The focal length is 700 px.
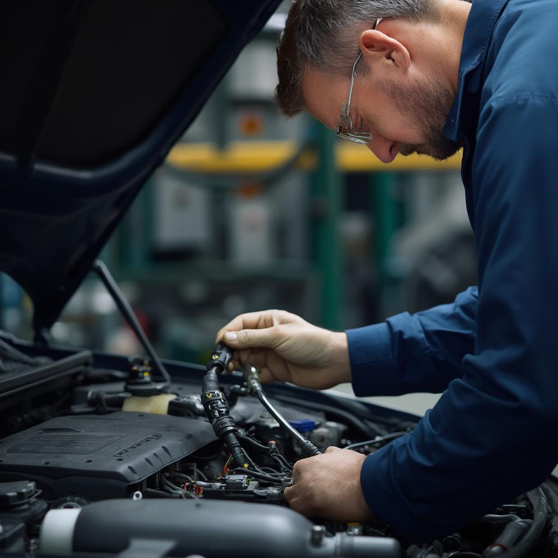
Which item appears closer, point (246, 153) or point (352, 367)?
point (352, 367)

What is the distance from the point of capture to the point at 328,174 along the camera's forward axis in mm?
4422

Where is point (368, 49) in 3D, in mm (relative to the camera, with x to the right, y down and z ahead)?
(152, -391, 1199)

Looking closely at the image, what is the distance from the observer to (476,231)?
3.53 ft

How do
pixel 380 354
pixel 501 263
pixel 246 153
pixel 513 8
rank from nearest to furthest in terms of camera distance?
pixel 501 263 → pixel 513 8 → pixel 380 354 → pixel 246 153

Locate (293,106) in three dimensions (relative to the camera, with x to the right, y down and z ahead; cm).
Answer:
(3, -36, 145)

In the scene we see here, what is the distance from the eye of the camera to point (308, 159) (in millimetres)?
4864

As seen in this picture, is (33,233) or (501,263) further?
(33,233)

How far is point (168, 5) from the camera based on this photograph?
1411 mm

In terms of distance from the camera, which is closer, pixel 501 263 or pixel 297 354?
pixel 501 263

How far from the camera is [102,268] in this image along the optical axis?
5.76ft

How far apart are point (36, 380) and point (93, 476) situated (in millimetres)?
467

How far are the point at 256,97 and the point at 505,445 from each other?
486cm

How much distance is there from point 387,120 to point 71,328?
3.95 metres

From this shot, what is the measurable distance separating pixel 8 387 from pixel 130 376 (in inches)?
10.9

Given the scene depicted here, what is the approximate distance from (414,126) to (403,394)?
60 centimetres

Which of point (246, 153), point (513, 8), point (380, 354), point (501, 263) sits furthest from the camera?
point (246, 153)

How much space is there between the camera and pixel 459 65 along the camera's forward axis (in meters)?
1.15

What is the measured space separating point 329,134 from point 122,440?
3449mm

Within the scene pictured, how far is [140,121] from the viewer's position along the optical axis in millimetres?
1619

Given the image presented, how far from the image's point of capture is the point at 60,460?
1090 millimetres

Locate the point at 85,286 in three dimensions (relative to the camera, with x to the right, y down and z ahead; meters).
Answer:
(-1.40, 0.05, 5.11)

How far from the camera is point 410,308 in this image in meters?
5.53
